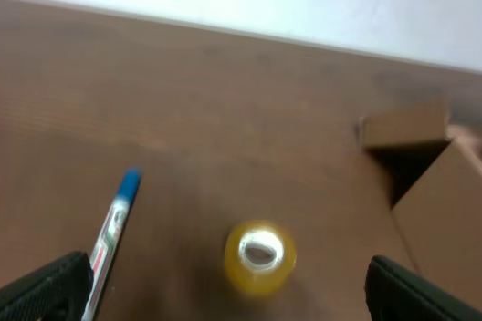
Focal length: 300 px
Query: open gripper how much for the tape at (259, 249)?
a: 84 millimetres b: 34 millimetres c: 53 millimetres d: 22 millimetres
Result: c: 53 millimetres
Query: Give me the direct distance from the blue marker at (110, 235) to the tape at (259, 249).
a: 213 millimetres b: 123 millimetres
Result: b: 123 millimetres
Query: Need depth of the blue marker at (110, 235) from the camera.
a: 394 millimetres b: 132 millimetres c: 680 millimetres d: 228 millimetres
Result: d: 228 millimetres
